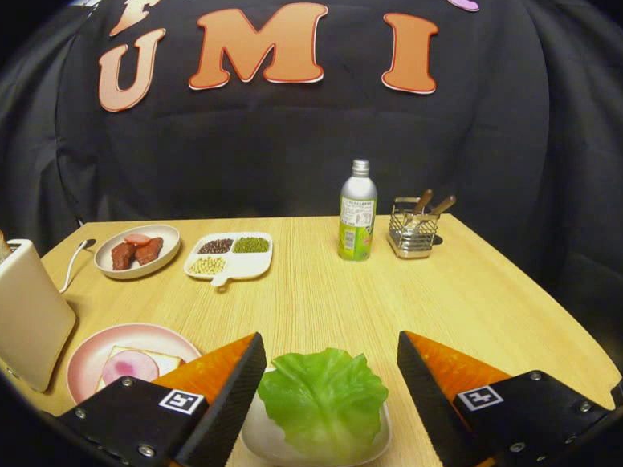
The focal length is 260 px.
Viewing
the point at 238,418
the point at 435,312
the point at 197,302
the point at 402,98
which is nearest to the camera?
the point at 238,418

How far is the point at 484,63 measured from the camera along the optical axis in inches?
19.88

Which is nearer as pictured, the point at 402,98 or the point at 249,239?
the point at 249,239

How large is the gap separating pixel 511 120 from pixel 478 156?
201 millimetres

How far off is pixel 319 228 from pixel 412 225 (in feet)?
0.778

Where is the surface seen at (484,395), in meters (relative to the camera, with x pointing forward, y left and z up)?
(0.057, -0.057, -0.064)

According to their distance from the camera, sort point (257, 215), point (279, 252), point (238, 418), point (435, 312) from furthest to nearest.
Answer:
point (257, 215) > point (279, 252) > point (435, 312) > point (238, 418)

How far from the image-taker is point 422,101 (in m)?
0.597

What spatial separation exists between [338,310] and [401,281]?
0.445ft

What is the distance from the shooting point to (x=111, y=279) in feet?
1.285

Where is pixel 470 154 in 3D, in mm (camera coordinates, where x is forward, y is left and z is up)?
(665, -480, 279)

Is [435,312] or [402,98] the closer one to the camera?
[435,312]

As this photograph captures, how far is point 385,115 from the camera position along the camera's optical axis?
0.628 metres

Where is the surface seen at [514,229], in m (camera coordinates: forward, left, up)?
(0.735, -0.717, 0.017)

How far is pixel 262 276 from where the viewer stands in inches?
17.48

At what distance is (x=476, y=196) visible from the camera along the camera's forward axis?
72.3 cm

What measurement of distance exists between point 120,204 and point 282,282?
803 millimetres

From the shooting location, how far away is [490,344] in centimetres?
26.3

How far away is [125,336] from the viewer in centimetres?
25.0

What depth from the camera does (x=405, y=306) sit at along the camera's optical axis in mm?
362

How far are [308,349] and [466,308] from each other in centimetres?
25.0

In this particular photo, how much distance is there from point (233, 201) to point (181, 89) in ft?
1.412

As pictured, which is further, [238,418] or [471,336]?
[471,336]
